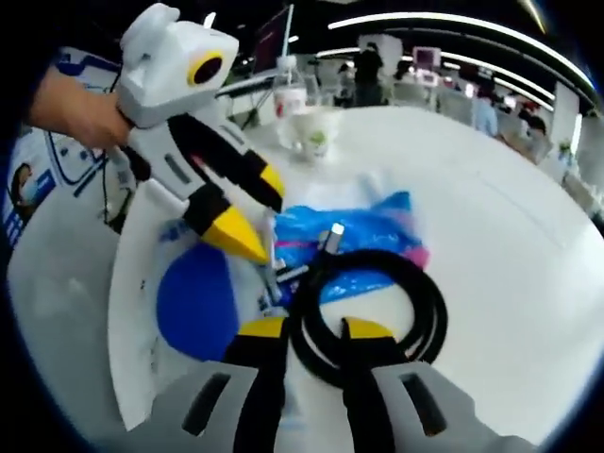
1. What distance is point (x=444, y=289) from the camera at?
13.3 centimetres.
2. Now find how far point (x=449, y=161) is from point (x=324, y=121).
25.5 centimetres.
3. Tell me: point (x=429, y=353) or point (x=449, y=161), which is nearer the camera?
Point (x=429, y=353).
4. Next: point (x=324, y=121) or point (x=155, y=275), which is closer to the camera?
Point (x=155, y=275).
5. camera to point (x=312, y=241) distance pls
16.6 centimetres.
6. Point (x=329, y=395) — depth?
8.9 centimetres.
7. I need the actual distance from point (x=155, y=275) to point (x=312, y=241), not the on-screen one.
16.0 centimetres.
